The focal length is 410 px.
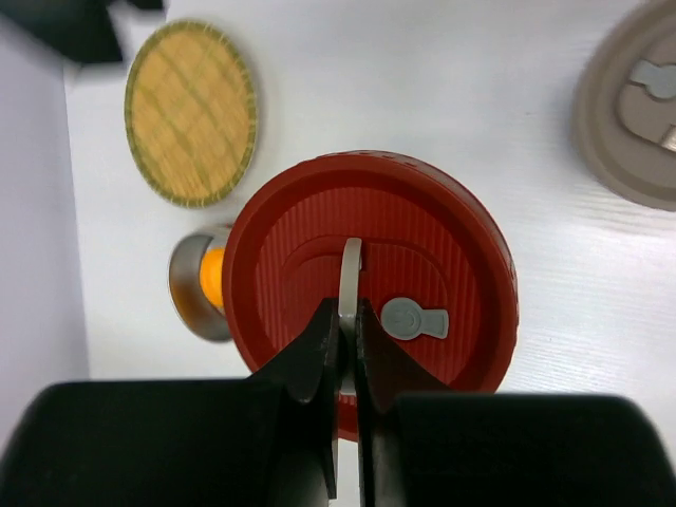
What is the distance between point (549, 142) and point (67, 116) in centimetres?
56.8

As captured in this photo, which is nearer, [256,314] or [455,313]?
[455,313]

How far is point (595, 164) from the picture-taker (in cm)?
23.3

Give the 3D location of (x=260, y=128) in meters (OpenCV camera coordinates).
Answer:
(-0.080, -0.121, 0.395)

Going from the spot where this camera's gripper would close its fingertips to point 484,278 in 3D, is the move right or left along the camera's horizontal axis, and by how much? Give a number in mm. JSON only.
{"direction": "right", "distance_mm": 45}

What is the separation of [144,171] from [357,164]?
15.13 inches

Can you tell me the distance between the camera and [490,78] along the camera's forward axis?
301mm

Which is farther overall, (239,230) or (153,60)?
(153,60)

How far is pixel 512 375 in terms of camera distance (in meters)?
0.33

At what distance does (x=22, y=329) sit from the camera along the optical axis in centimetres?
52.7

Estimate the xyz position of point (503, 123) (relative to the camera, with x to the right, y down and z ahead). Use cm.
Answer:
(11.8, -9.7, 30.2)

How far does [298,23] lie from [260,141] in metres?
0.11

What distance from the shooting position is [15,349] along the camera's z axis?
20.59 inches

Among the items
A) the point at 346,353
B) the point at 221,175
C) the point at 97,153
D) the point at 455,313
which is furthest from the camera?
the point at 97,153

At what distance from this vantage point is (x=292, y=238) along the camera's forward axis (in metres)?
0.16

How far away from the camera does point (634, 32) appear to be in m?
0.21

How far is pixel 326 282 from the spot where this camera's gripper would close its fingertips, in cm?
1.2

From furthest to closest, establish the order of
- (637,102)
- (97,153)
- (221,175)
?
(97,153) → (221,175) → (637,102)

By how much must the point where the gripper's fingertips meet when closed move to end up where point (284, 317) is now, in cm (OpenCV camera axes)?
(-2.4, 0.6, 1.5)

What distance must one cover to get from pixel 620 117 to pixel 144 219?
0.47 meters

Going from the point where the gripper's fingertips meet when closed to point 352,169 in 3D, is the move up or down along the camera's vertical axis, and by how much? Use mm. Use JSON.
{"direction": "up", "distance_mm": 48}

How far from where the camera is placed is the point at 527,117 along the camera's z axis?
0.29m

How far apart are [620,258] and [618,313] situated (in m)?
0.04

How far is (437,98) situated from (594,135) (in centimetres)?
12.5

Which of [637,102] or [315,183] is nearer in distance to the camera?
[315,183]

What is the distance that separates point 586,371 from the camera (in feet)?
1.01

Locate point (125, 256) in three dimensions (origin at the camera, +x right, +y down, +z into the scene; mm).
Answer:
(-277, 2, 520)
